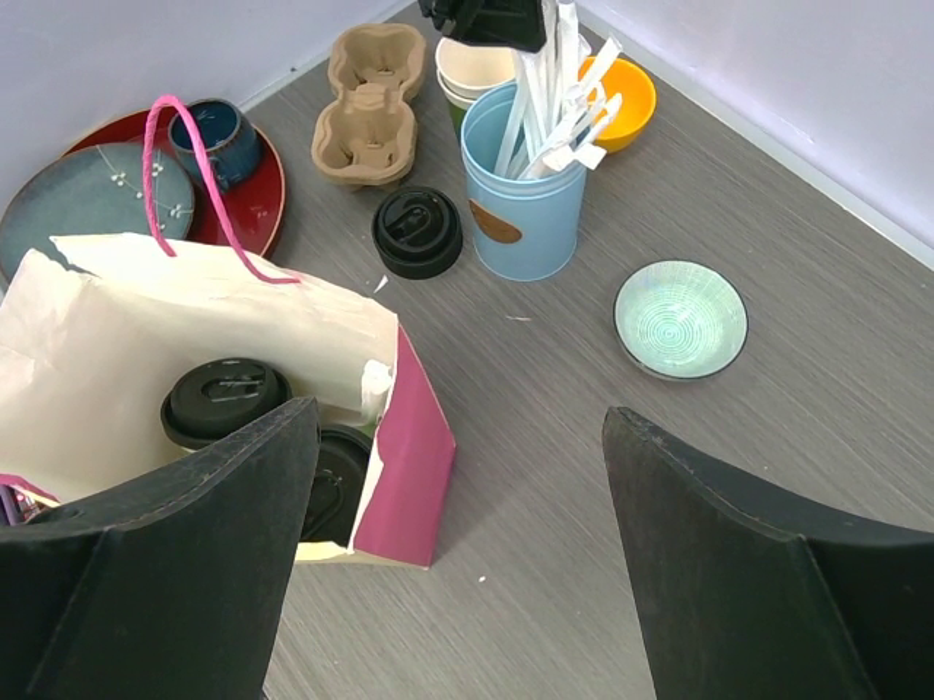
> left or right for the black lid at 416,222
[A] right [B] left
[B]
> Determine the left-right offset of the pale green bowl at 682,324 from the fingertips.
[A] left by 8 inches [B] right by 8 inches
[B]
> Quick check: fingertips to the black lid at 416,222, along the approach axis, how far?
[A] 15 inches [B] 9 inches
[A]
